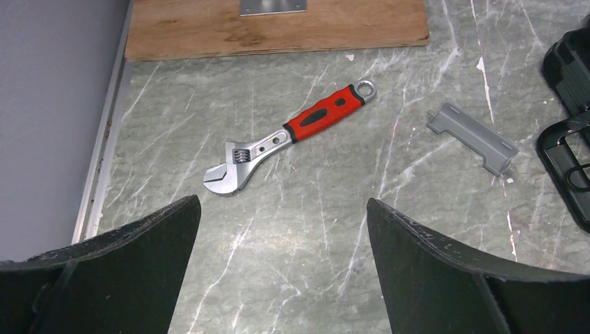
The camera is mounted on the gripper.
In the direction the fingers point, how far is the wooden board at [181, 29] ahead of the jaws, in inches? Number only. 14.2
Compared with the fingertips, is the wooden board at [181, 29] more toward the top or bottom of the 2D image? top
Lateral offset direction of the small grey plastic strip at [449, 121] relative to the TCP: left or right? right
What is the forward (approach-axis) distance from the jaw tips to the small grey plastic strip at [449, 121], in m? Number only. 0.207
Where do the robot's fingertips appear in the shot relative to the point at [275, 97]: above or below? below
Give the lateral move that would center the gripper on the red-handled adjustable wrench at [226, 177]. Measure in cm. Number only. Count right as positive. -8.0
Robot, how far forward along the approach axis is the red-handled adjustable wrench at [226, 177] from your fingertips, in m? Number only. 0.146
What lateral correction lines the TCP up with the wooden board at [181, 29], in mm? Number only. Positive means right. -167
